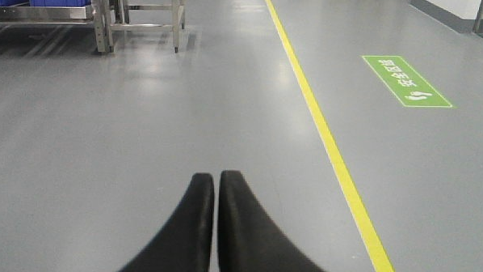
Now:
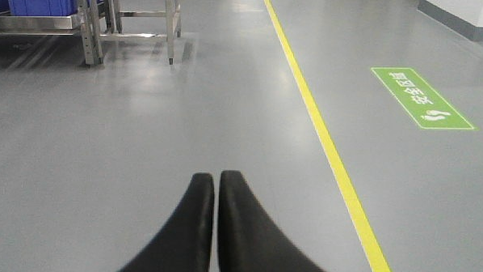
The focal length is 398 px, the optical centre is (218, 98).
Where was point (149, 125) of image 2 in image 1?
[157, 104]
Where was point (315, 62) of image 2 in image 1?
[310, 51]
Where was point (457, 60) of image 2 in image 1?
[443, 49]
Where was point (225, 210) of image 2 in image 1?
on the gripper
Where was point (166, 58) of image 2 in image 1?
[172, 47]
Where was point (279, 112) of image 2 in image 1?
[275, 93]
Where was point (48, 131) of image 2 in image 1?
[67, 108]
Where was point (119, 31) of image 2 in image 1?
[128, 23]
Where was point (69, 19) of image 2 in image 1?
[84, 9]
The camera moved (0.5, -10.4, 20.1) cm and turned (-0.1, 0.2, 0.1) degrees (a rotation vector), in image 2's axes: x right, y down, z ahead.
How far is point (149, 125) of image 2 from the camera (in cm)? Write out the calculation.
Same point in image 1: (157, 104)
Lens distortion: small
With the camera's turn undone = (157, 104) rotated by (0.1, -0.2, -0.1) degrees = (156, 103)
Disparity in y = 103 - 125 = -22 px
Pixels from centre = 103 - 98 = 5 px
Depth = (focal length * move down - pixels from centre * move ahead) / disparity = (398 * (-10.4) - 5 * 20.1) / (-22) = (-4139.2 - 100.5) / (-22) = -4239.7 / (-22) = 192.7 cm
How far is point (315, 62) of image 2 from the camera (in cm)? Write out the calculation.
Same point in image 1: (310, 51)
Lens distortion: small
With the camera's turn undone = (310, 51) rotated by (0.1, -0.2, -0.1) degrees = (308, 50)
Disparity in y = 50 - 62 = -12 px
Pixels from centre = 50 - 98 = -48 px
Depth = (focal length * move down - pixels from centre * move ahead) / disparity = (398 * (-10.4) - (-48) * 20.1) / (-12) = (-4139.2 - (-964.8)) / (-12) = -3174.4 / (-12) = 264.5 cm
